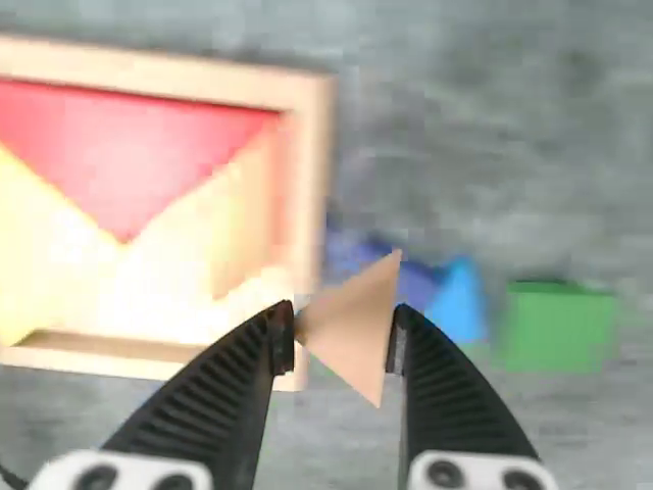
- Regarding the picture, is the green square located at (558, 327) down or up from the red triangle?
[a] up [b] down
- b
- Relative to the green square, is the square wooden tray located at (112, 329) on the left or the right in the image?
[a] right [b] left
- b
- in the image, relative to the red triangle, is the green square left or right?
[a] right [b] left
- a
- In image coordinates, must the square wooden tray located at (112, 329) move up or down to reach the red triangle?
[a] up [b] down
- a
